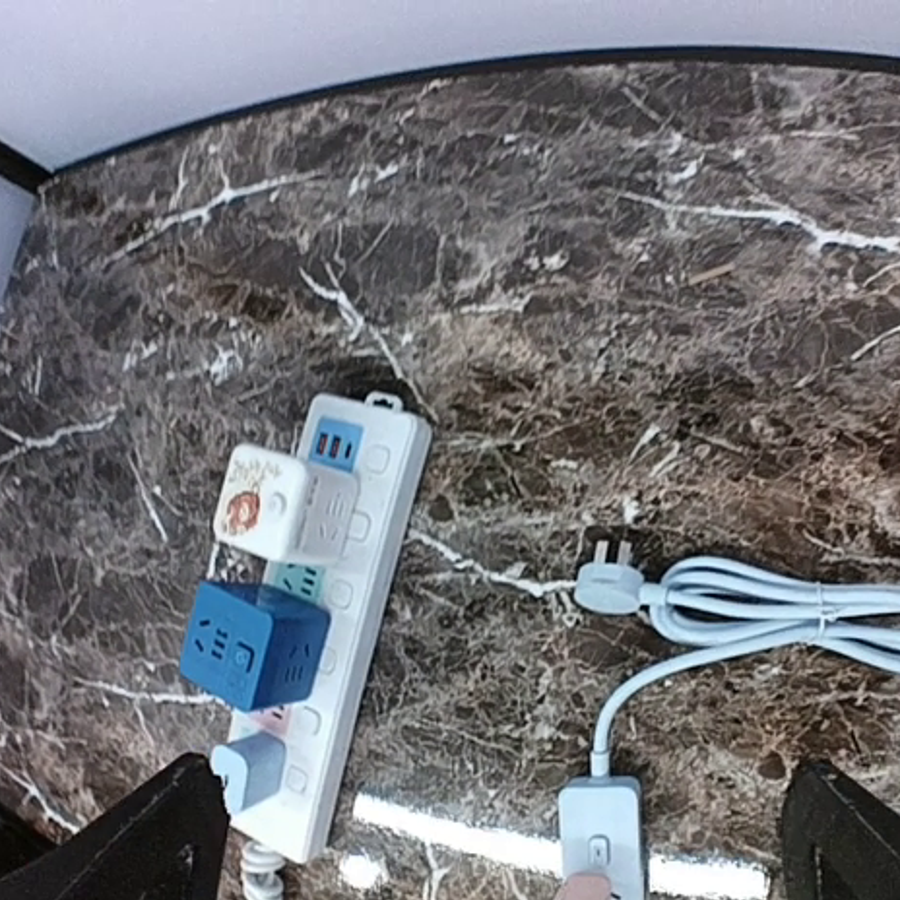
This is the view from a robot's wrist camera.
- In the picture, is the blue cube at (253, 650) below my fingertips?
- no
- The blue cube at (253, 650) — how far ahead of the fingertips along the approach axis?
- 191 millimeters
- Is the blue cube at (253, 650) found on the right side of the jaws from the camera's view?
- no
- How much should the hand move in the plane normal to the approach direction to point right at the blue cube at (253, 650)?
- left: 134 millimeters, down: 142 millimeters
